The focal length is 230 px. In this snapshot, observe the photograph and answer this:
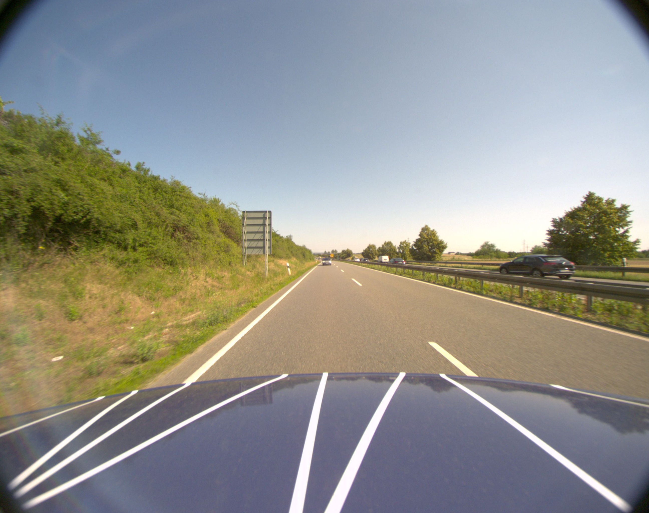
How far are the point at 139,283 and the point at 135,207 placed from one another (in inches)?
152

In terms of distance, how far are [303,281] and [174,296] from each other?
28.3ft

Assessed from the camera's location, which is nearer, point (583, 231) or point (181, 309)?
point (181, 309)

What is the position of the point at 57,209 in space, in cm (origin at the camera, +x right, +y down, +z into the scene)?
(-665, -123, 564)

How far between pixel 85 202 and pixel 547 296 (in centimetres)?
1331

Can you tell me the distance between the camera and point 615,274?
11127 mm

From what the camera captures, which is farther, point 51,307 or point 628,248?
point 628,248

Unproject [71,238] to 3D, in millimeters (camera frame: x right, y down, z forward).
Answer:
(-7662, -609, 6882)

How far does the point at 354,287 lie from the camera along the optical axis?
12.4 m

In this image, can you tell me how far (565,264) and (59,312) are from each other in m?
21.0

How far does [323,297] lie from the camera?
9319 mm

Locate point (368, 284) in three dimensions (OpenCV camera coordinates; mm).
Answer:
(2494, 1472, 13379)

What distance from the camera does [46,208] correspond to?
17.8 feet

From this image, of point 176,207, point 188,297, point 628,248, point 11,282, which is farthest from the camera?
point 628,248

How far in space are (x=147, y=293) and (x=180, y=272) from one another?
3074 mm

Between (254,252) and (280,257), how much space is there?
594 inches

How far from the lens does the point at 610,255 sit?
690 inches

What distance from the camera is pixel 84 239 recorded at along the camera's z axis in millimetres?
7211

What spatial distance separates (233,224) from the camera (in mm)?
16942

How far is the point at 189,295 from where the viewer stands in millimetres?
9073

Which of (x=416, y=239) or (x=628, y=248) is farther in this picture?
(x=416, y=239)

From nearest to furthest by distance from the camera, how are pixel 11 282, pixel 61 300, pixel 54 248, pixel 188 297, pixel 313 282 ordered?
pixel 11 282, pixel 61 300, pixel 54 248, pixel 188 297, pixel 313 282

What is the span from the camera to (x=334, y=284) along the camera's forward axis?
44.5ft
